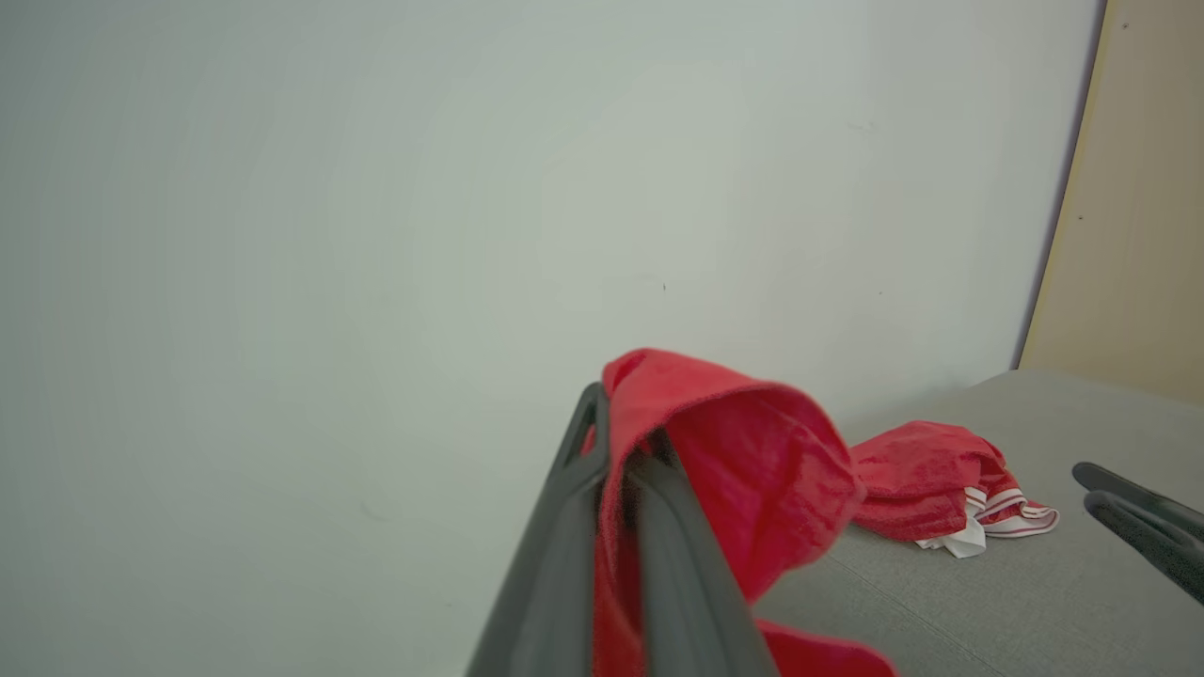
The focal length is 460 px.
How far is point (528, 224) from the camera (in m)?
0.531
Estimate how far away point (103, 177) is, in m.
0.342
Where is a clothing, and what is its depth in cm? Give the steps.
Position in the image: (946, 501)
Edges: (937, 547), (969, 431)
Span in pixels = sqrt((969 - 937)**2 + (547 - 431)**2) = 120 px
Actual span ~ 13.4 cm
Depth = focal length * actual span / span in pixels = 460 * 13.4 / 120 = 51.4 cm
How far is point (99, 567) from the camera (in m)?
0.400
